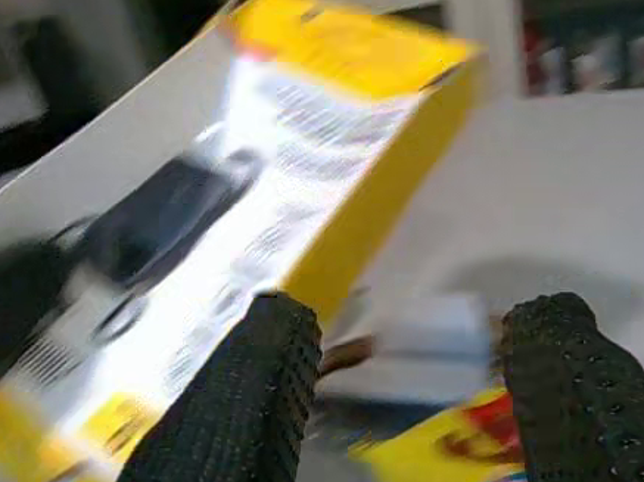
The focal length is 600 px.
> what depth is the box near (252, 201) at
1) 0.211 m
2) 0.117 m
1)
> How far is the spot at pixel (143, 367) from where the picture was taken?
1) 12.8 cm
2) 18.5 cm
2)
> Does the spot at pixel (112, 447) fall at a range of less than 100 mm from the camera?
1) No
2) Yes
1)
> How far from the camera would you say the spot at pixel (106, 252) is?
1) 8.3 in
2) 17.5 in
1)
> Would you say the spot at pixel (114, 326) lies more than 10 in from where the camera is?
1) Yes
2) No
2)
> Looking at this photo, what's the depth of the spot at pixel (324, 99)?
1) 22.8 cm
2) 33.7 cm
1)
